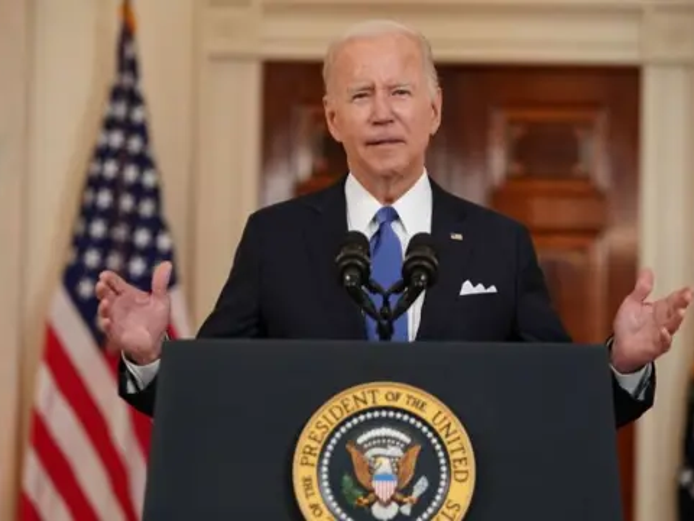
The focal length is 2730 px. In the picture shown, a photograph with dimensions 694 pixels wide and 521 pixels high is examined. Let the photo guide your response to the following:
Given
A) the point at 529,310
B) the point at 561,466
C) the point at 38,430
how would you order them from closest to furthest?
the point at 561,466 < the point at 529,310 < the point at 38,430

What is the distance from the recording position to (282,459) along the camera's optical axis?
356cm

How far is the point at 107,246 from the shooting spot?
985cm

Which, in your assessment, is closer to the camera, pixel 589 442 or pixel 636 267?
pixel 589 442

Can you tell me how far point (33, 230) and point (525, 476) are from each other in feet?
22.7

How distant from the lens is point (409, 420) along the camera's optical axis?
11.6 feet

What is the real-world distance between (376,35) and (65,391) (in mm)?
5101

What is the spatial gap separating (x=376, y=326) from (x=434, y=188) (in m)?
0.79

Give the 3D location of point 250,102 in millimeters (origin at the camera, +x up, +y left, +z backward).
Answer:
(617, 375, -10623)

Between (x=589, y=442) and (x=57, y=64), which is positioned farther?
(x=57, y=64)

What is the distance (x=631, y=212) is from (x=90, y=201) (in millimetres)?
2204

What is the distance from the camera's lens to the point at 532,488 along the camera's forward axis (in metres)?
3.55

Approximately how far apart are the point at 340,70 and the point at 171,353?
123 cm

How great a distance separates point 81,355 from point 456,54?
1972 millimetres

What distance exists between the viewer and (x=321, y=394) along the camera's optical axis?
356 centimetres

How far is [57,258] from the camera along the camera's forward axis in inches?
405

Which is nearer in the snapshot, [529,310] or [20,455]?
[529,310]

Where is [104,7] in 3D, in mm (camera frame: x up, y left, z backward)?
(967, 928, -10449)

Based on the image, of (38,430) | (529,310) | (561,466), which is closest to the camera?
(561,466)

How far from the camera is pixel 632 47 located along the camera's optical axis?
10568 mm

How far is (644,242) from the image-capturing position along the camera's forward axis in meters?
10.6

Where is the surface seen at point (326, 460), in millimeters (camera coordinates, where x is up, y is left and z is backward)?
(-259, 27, -3521)

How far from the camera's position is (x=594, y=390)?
143 inches
